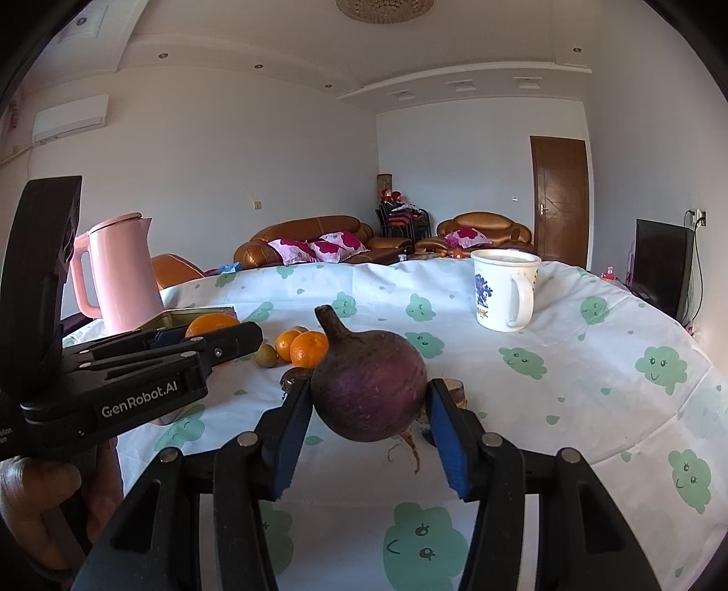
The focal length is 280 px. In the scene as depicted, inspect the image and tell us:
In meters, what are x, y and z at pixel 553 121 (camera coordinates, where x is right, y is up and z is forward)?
(2.743, 2.830, 2.686)

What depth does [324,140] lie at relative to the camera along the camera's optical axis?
3371 millimetres

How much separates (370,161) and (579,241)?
3.594 m

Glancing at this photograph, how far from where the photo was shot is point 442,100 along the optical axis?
3.455m

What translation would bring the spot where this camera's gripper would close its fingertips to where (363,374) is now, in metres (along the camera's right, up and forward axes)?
(-0.003, 0.014, -0.029)

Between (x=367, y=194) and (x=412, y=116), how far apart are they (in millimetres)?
1650

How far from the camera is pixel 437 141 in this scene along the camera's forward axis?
377.6cm

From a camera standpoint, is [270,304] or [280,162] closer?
[270,304]

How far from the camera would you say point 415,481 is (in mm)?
152

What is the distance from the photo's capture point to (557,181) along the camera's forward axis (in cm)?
302.5

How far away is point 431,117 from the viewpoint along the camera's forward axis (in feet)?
12.063

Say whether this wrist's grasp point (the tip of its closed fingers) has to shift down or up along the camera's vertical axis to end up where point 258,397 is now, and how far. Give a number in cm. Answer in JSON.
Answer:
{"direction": "down", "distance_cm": 4.4}

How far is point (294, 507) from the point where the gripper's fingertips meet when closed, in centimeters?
9.4

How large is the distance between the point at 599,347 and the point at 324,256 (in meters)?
2.666

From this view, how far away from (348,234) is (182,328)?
3.300 metres

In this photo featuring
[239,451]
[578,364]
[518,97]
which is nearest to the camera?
[239,451]

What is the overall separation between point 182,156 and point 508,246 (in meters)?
3.742

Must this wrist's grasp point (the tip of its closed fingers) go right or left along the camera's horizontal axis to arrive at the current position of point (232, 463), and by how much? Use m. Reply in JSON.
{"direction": "left", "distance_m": 0.037}

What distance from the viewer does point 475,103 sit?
3215 millimetres

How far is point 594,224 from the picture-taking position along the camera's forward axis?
9.479 ft

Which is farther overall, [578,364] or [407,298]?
[407,298]

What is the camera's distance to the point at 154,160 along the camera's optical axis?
172.5 centimetres

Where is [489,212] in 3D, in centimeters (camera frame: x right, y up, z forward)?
(175.2, 143.9, 353.6)

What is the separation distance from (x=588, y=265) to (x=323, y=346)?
4473 mm

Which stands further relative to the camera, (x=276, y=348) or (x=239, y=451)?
(x=276, y=348)

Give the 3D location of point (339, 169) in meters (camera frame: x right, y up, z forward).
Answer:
(-0.409, 2.097, 3.690)

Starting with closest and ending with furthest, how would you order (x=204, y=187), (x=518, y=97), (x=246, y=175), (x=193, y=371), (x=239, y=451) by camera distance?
(x=239, y=451), (x=193, y=371), (x=204, y=187), (x=246, y=175), (x=518, y=97)
